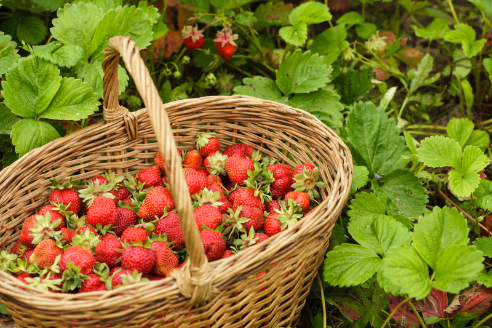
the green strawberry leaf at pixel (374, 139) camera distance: 60 centimeters
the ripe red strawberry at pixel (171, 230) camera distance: 48 centimeters
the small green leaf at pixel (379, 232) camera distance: 49 centimeters
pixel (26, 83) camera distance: 53 centimeters
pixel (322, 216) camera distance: 44 centimeters
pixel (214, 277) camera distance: 39 centimeters
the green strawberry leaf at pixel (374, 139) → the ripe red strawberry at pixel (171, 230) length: 26 centimeters
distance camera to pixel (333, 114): 63 centimeters
